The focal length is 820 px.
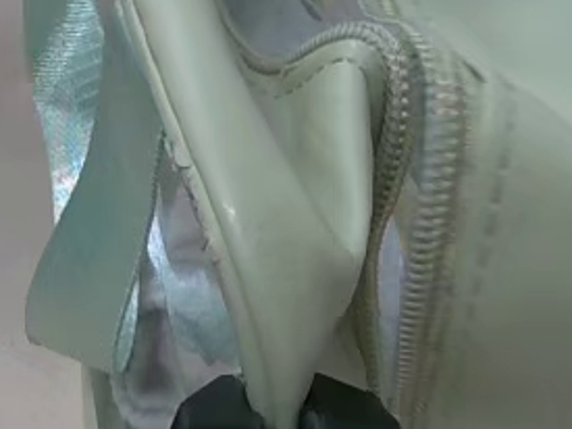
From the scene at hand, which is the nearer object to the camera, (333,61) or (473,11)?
(333,61)

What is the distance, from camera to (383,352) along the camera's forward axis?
93mm

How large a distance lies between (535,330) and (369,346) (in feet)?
0.062

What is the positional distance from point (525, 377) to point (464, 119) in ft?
0.107

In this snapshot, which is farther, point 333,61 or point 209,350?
point 209,350

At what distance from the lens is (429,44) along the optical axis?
0.090 metres

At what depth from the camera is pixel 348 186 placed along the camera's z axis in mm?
88

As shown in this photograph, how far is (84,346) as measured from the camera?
0.162m

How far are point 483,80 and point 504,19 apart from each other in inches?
1.16

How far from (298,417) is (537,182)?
3.6cm

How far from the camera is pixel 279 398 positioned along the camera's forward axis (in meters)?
0.080

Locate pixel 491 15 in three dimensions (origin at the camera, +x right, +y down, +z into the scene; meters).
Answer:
(0.027, -0.026, 0.116)

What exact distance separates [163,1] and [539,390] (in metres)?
0.063

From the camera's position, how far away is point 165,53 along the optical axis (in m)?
0.090

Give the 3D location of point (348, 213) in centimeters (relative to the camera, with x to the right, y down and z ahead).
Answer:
(0.6, 0.0, 8.7)

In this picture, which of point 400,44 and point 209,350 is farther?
point 209,350

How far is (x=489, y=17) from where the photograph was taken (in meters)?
0.115

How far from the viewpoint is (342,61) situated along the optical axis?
92mm

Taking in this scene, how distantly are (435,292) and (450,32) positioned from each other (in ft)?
0.117

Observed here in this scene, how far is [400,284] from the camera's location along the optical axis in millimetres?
91

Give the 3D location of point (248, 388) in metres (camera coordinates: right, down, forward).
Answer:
(-0.004, 0.017, 0.081)
